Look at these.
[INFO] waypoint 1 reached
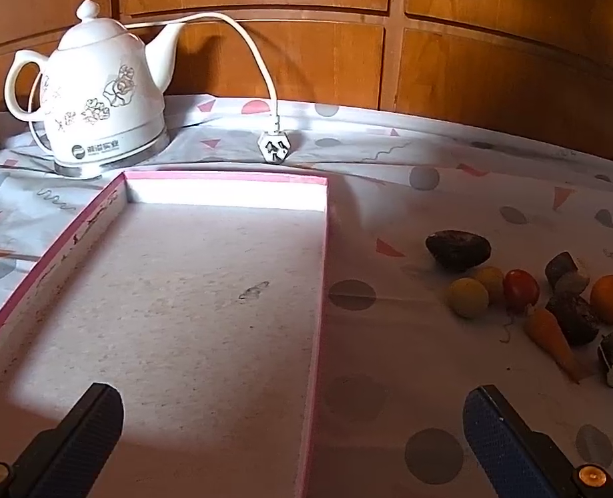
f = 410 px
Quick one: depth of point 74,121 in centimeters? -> 37.6 cm
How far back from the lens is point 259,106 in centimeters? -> 49.5 cm
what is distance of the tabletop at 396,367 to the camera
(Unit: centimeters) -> 21.9 cm
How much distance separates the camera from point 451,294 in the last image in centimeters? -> 25.8 cm
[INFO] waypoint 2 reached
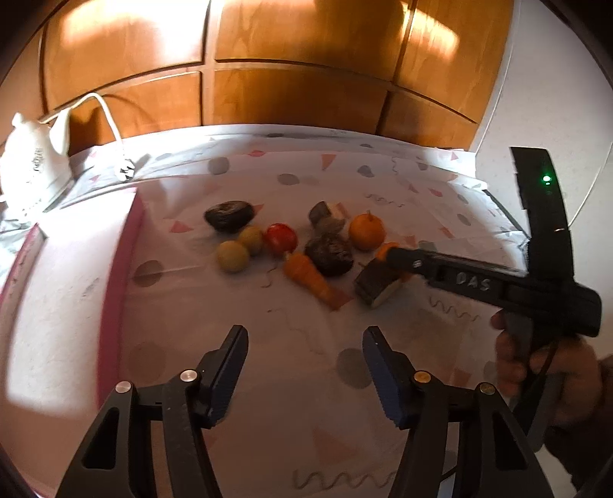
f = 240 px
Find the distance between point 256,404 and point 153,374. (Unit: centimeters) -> 7.3 cm
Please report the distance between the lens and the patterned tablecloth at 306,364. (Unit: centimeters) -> 15.0 cm
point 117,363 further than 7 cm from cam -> Yes
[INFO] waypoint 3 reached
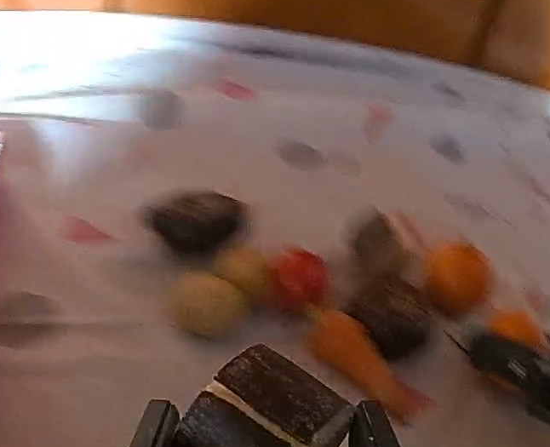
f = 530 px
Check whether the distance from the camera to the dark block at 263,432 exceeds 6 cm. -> Yes
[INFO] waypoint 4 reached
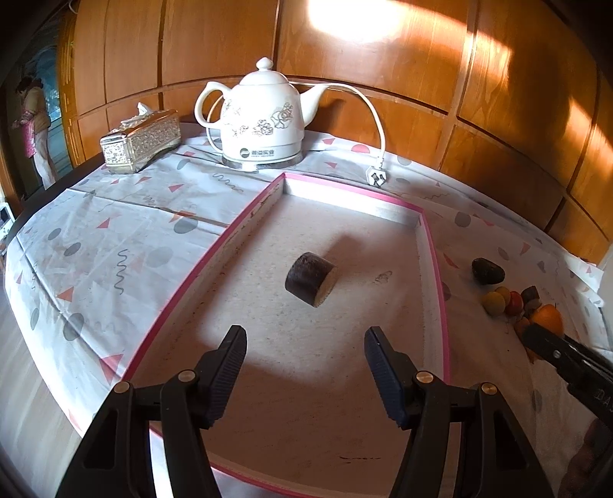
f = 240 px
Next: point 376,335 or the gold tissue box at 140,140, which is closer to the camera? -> Point 376,335
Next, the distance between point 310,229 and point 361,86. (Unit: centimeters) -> 35.1 cm
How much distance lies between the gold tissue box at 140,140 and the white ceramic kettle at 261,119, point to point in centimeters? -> 26.6 cm
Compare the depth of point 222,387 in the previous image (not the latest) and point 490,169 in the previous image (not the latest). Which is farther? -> Point 490,169 in the previous image (not the latest)
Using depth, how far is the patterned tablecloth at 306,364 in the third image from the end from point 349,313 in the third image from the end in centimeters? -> 5.6 cm
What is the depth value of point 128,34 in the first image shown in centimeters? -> 38.7 cm
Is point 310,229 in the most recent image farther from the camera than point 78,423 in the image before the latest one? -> Yes
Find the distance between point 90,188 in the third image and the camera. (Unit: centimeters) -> 27.2 cm
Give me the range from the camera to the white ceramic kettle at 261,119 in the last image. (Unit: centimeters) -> 30.3 cm
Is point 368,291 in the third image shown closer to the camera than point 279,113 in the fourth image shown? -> Yes
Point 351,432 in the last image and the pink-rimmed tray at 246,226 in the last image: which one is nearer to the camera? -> Point 351,432 in the last image
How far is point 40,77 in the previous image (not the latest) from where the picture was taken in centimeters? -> 36.5 cm
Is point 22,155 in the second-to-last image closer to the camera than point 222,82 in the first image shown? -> Yes
